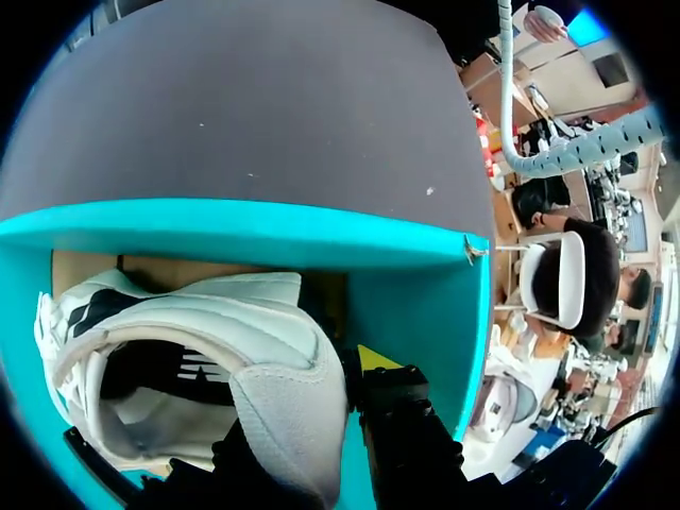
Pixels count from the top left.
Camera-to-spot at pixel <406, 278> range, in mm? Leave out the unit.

106

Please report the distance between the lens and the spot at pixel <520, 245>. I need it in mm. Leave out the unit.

1080

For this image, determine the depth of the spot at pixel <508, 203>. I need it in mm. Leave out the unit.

1230

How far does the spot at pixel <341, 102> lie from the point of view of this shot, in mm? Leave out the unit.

207

